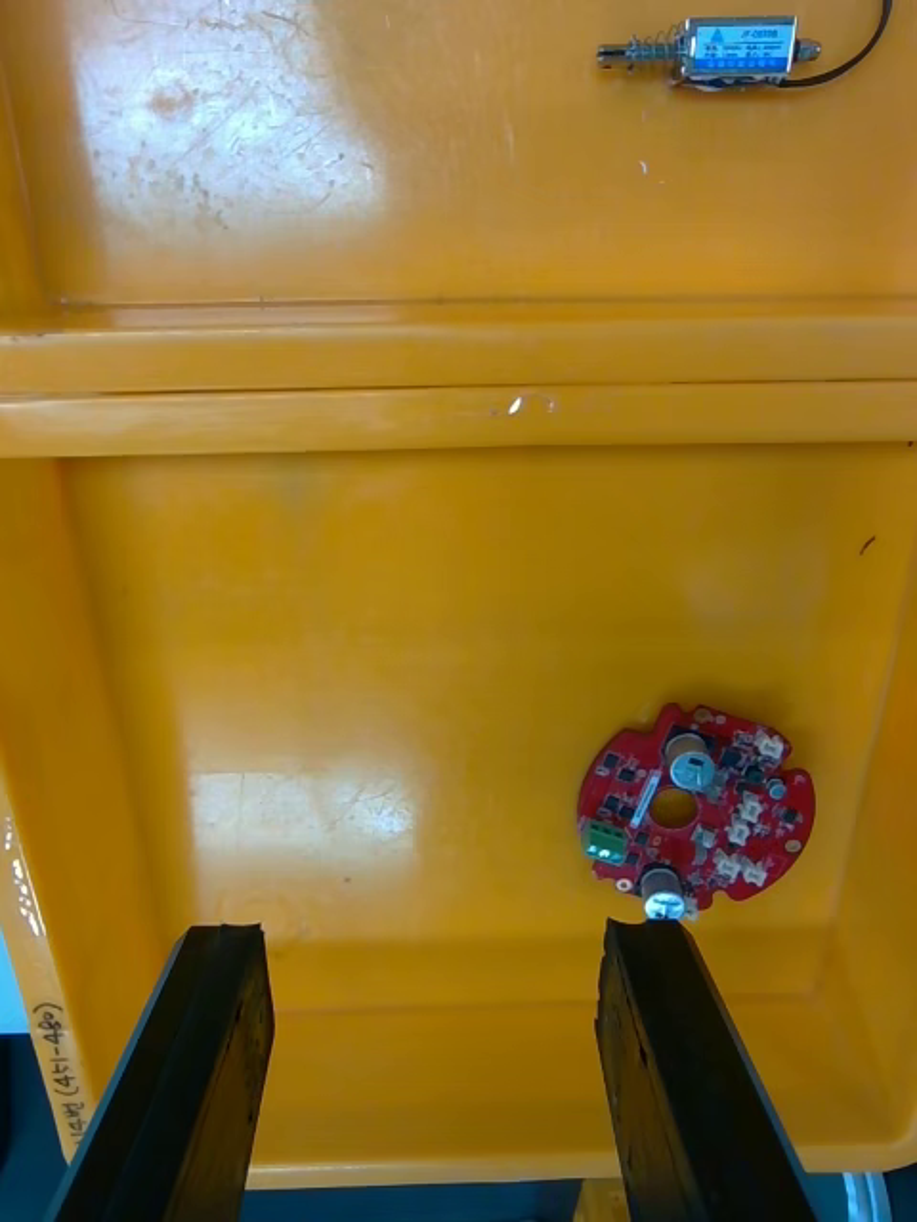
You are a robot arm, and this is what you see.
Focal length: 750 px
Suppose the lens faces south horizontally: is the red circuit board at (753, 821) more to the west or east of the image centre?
west
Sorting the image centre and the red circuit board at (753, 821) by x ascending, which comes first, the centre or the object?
the centre
